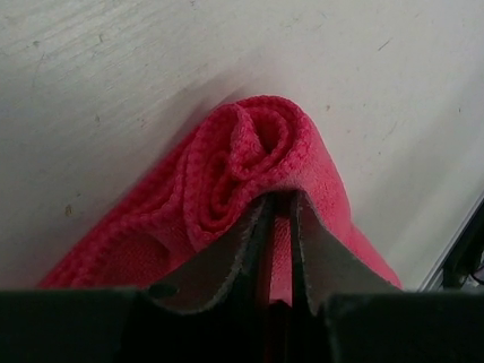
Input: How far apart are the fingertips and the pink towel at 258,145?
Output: about 1.9 centimetres
